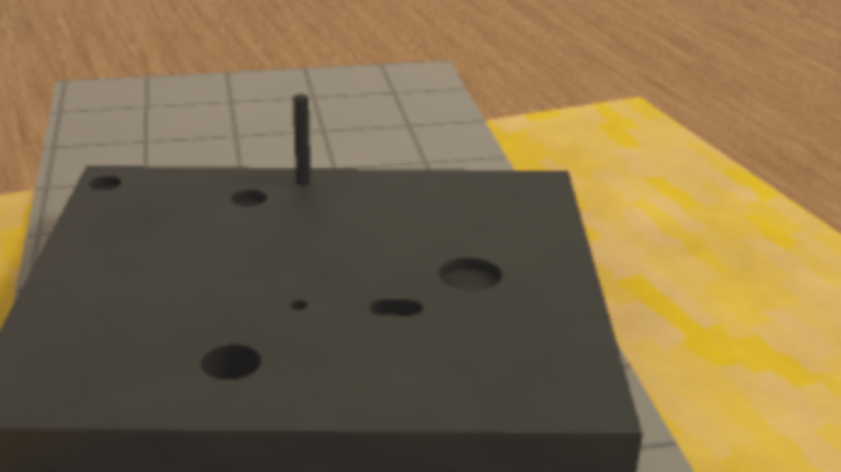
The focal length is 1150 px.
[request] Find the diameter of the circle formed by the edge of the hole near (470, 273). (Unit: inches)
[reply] 0.9
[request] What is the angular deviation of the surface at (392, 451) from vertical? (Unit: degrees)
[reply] 0
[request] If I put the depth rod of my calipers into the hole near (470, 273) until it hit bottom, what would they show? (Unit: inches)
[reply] 0.2
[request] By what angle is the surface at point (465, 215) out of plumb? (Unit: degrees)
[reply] 90
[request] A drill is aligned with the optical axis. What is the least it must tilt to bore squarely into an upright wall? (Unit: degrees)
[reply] 29
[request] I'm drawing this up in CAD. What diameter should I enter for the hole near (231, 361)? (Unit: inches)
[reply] 0.8
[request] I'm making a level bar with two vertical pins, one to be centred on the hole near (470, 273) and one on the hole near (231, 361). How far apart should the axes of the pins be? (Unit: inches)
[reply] 3.9
